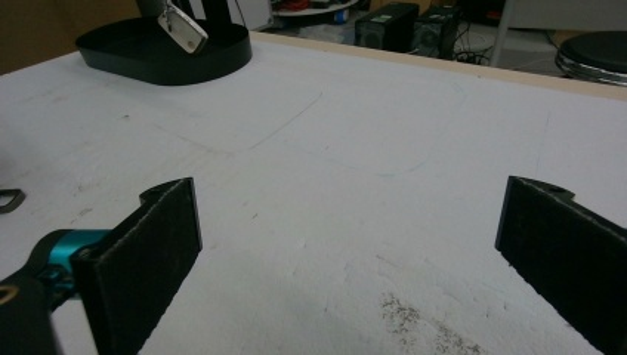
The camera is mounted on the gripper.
Query: Roughly how far is the point at (400, 86) from the point at (142, 302) in the actual scene?
Options: 602 millimeters | 329 millimeters | 99 millimeters | 180 millimeters
Result: 329 millimeters
Query: Give the depth of the point at (476, 213) relative to the camera.
Options: 201 millimeters | 295 millimeters
Result: 201 millimeters
Query: In this photo, does the point at (604, 198) lie less than 100 millimeters from the point the shot was taken from?
Options: No | Yes
Result: No
Query: I'd like the distance from the camera to the point at (397, 132).
Options: 277 millimeters | 1291 millimeters | 598 millimeters | 2790 millimeters
Result: 277 millimeters
Query: how far away is the point at (142, 302) from the camera in this shot
Options: 17 millimeters | 125 millimeters | 65 millimeters | 34 millimeters
Result: 65 millimeters
Query: Compare the depth of the point at (182, 77) and the point at (234, 311); which is closer to the camera?
Options: the point at (182, 77) | the point at (234, 311)
Result: the point at (234, 311)
Query: i need the depth for the point at (400, 86)
Options: 618 millimeters | 190 millimeters | 343 millimeters | 106 millimeters
Result: 343 millimeters
